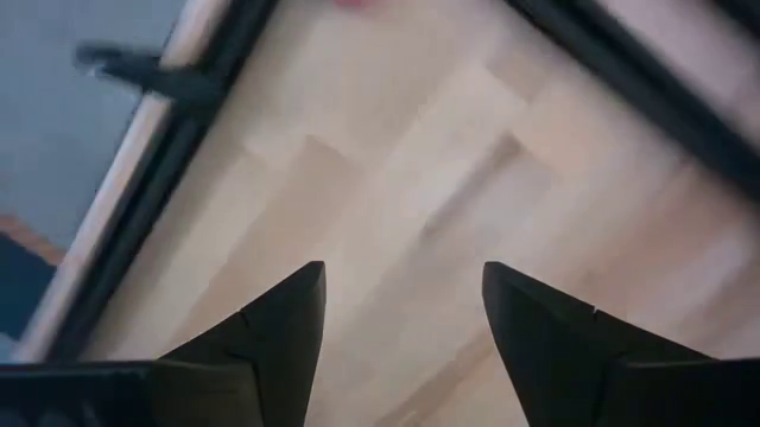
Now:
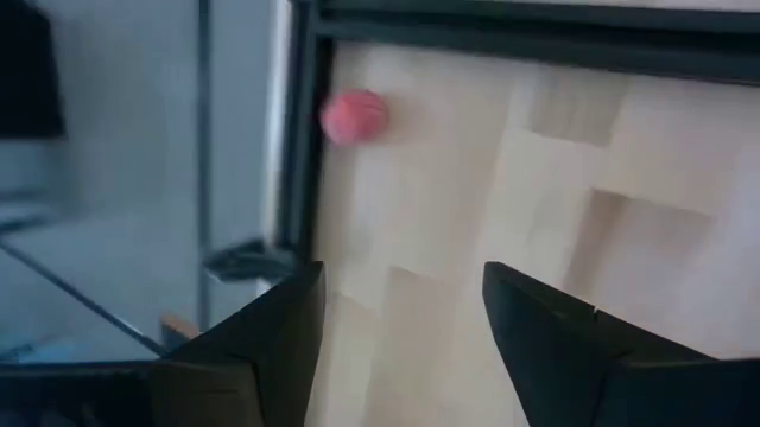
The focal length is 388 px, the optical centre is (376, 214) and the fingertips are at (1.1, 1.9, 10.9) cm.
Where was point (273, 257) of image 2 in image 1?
[181, 77]
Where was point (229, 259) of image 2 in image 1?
[116, 57]
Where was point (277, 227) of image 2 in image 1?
[202, 46]
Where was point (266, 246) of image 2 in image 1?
[177, 63]
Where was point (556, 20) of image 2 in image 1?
out of view
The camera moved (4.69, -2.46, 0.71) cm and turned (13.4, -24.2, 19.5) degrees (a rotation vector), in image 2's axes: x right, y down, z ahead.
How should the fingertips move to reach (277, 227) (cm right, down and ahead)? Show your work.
In image 1: (202, 46)
Lens distortion: small
With the camera's turn undone = (202, 46) rotated by (-13.4, 24.2, -19.5) degrees = (354, 187)
Disparity in x = 354 − 277 = 77 px
Pixels from centre = 354 − 376 = -22 px
Depth = (focal length × move right − pixels from centre × move ahead) / disparity = (388 × 4.69 − (-22) × 0.71) / 77 = (1819.72 − (-15.62)) / 77 = 1835.34 / 77 = 23.8 cm
Right of the camera = (x − centre x) × depth / focal length = (277 − 376) × 23.8 / 388 = -6.1 cm
Down from the camera = (y − centre y) × depth / focal length = (227 − 214) × 23.8 / 388 = 0.8 cm
Offset = (right, down, depth) − fingertips = (-6.1, 0.8, 23.8) − (1.1, 1.9, 10.9) = (-7.2, -1.1, 12.9) cm
Between the fingers? no
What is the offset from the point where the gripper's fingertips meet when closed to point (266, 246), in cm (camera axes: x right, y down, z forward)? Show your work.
In image 1: (177, 63)
Lens distortion: small
With the camera's turn undone = (177, 63) rotated by (-13.4, 24.2, -19.5) degrees = (340, 208)
Disparity in x = 340 − 266 = 74 px
Pixels from centre = 340 − 376 = -36 px
Depth = (focal length × move right − pixels from centre × move ahead) / disparity = (388 × 4.69 − (-36) × 0.71) / 74 = (1819.72 − (-25.56)) / 74 = 1845.28 / 74 = 24.9 cm
Right of the camera = (x − centre x) × depth / focal length = (266 − 376) × 24.9 / 388 = -7.1 cm
Down from the camera = (y − centre y) × depth / focal length = (246 − 214) × 24.9 / 388 = 2.1 cm
Offset = (right, down, depth) − fingertips = (-7.1, 2.1, 24.9) − (1.1, 1.9, 10.9) = (-8.2, 0.2, 14.0) cm
Between the fingers? no
